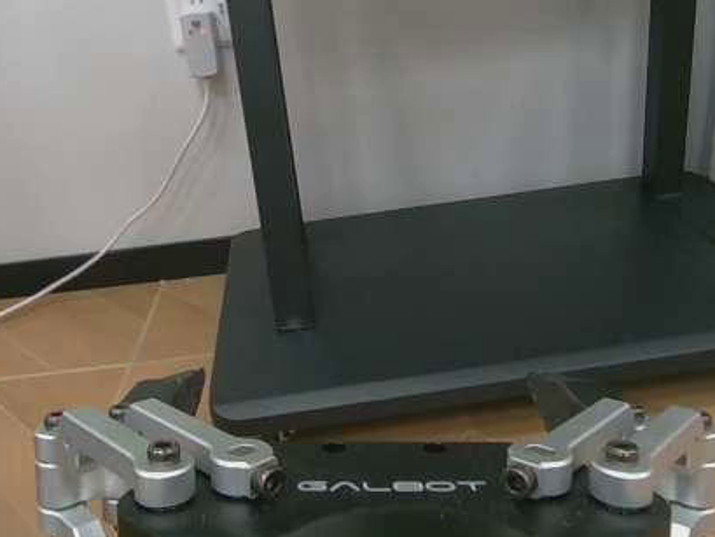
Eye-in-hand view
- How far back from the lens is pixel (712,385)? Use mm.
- 738 millimetres
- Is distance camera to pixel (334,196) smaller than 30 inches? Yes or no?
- No
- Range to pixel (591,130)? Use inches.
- 40.7 inches
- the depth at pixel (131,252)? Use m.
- 1.064 metres
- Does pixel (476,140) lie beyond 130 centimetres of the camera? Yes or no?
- No
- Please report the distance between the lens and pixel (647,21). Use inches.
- 38.1 inches
